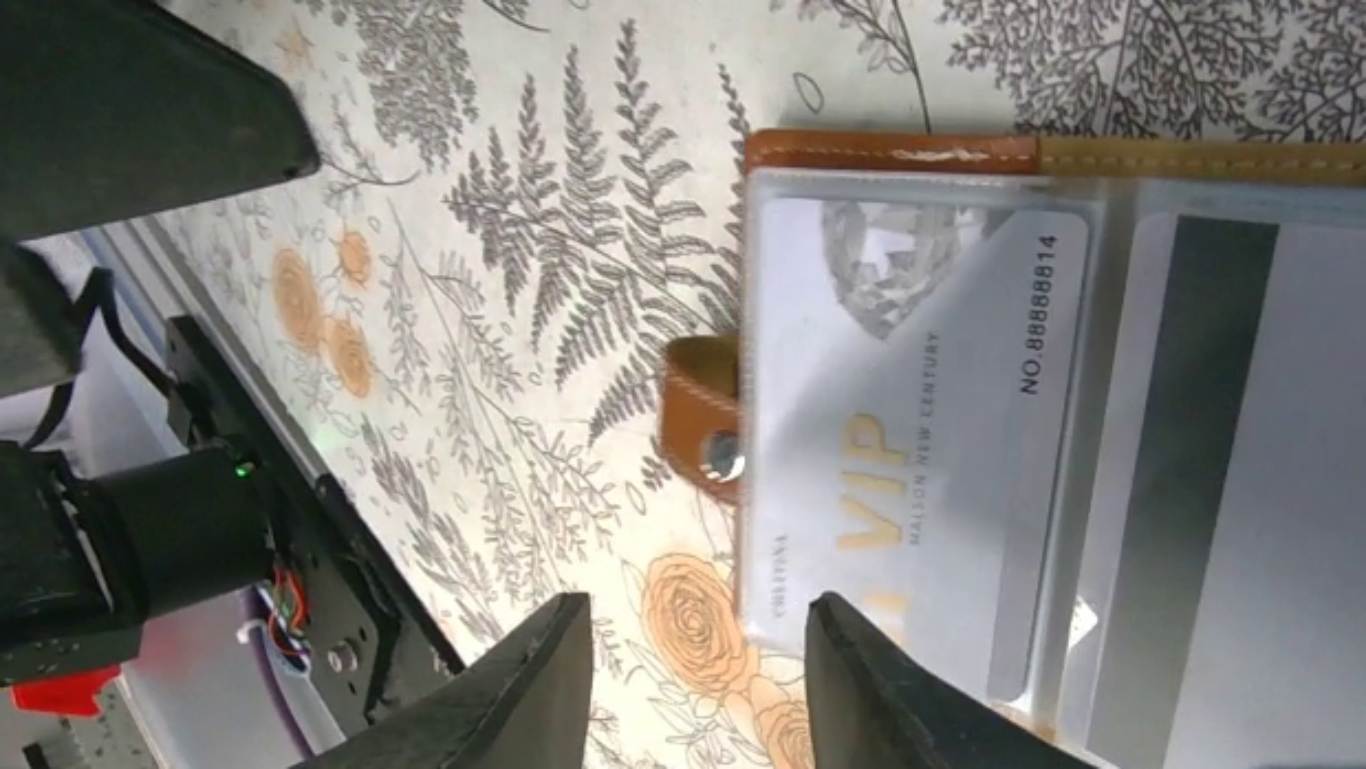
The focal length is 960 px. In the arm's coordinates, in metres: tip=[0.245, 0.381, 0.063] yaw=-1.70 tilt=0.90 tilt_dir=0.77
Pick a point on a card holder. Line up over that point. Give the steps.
Card holder: pixel (985, 547)
Spot straight below the gripper: (856, 530)
Error right in the image ≈ 0.024 m
Error up in the image ≈ 0.003 m
Image right, in the arm's axes = (cos(yaw), sin(yaw)) = (cos(-1.70), sin(-1.70)) = (-0.129, -0.992)
Image up, in the arm's axes = (-sin(yaw), cos(yaw)) = (0.992, -0.129)
Move = error right · image right + error up · image up = 0.024 · (-0.129, -0.992) + 0.003 · (0.992, -0.129) = (0.000, -0.024) m
Goal = tip + move = (0.245, 0.381) + (0.000, -0.024) = (0.245, 0.357) m
Distance to move = √(0.000² + (-0.024)²) = 0.024 m
Lined up before the move (within 0.02 m)? 0.024 ≥ 0.02, so no
